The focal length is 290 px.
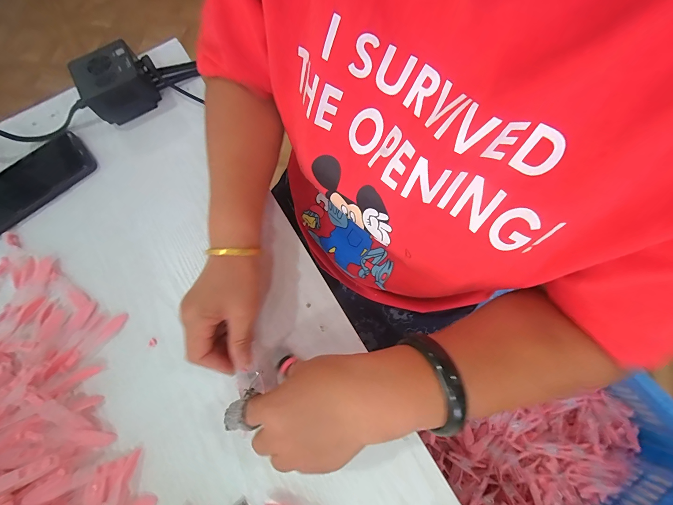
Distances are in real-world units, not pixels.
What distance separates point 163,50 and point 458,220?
506 millimetres

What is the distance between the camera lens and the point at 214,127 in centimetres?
29.1

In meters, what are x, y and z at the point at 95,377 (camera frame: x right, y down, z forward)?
(-0.249, 0.129, 0.304)

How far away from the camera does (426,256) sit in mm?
252

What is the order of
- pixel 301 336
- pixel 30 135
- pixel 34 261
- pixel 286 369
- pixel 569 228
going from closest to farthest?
pixel 569 228 → pixel 286 369 → pixel 301 336 → pixel 34 261 → pixel 30 135

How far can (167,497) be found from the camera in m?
0.270

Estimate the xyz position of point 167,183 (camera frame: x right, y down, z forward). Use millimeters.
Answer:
(-216, -88, 375)

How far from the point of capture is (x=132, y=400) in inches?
11.66

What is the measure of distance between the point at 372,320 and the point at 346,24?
14.93 inches

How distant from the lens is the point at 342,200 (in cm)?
26.9

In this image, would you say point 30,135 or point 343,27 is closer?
point 343,27

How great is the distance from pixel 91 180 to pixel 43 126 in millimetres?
120

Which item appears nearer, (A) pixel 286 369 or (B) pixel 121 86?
(A) pixel 286 369

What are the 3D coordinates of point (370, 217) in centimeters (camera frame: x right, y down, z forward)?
(3.0, -3.0, 25.6)

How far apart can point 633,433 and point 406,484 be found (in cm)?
68.4

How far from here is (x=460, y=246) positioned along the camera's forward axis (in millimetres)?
222

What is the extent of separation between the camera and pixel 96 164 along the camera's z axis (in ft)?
1.265

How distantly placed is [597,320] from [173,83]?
543 millimetres

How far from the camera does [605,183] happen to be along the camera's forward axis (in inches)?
5.85

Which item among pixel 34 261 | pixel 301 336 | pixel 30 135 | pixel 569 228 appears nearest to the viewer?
pixel 569 228

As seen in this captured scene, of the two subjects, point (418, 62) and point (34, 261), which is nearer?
point (418, 62)

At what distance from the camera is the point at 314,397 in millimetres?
213

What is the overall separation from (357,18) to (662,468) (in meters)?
0.947
